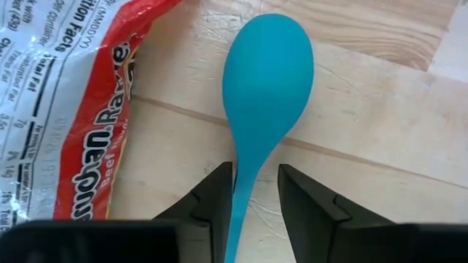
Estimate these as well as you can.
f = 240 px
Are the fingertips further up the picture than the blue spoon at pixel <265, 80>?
No.

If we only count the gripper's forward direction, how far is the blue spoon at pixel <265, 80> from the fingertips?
0.6 cm.

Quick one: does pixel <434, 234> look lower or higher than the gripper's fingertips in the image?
Lower.

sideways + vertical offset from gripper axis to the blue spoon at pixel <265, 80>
Right 0.3 cm and up 4.1 cm.

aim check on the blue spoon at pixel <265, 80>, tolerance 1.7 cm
No.

